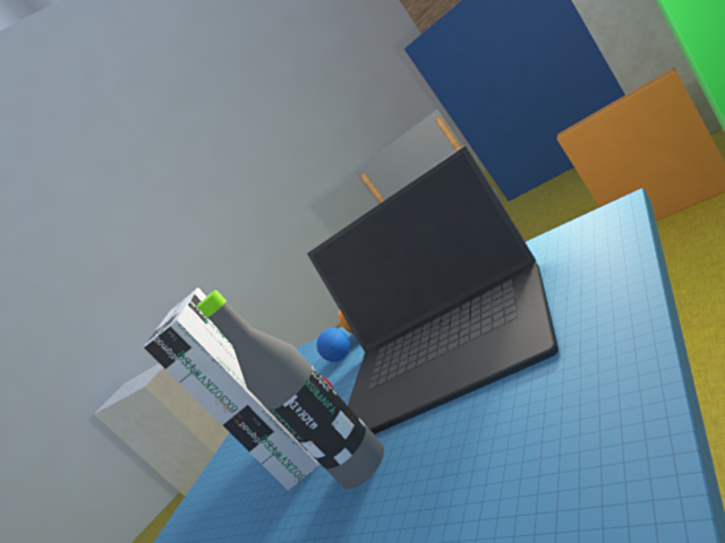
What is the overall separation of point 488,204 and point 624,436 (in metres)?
0.435

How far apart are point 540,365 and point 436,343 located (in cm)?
20.8

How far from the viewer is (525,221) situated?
2797mm

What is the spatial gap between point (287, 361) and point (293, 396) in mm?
42

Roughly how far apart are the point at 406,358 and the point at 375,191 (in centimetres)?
140.7

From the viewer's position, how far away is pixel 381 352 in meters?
0.884

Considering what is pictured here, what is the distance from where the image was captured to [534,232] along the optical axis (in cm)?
260.5

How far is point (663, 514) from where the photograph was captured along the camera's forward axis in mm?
373

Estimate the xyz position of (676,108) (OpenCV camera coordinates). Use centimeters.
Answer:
(108.1, -56.3, 173.9)

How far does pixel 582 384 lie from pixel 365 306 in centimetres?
45.2

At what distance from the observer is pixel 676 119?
69.19 inches

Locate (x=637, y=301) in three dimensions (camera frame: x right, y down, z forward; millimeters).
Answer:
(314, 34, 578)

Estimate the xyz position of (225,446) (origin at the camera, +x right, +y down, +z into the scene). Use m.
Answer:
(-0.281, 0.361, 1.042)

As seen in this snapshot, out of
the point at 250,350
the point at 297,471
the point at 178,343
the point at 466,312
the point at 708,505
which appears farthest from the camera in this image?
the point at 466,312

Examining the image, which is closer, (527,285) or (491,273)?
(527,285)

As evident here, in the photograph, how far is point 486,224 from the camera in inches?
31.77

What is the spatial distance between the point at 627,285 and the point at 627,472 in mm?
265

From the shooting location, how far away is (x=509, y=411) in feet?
1.871

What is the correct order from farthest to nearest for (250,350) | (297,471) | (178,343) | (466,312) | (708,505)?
(466,312) > (297,471) > (178,343) > (250,350) > (708,505)

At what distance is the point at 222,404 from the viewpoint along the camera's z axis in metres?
0.700

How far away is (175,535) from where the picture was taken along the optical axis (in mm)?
866

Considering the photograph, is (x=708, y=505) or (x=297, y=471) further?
(x=297, y=471)
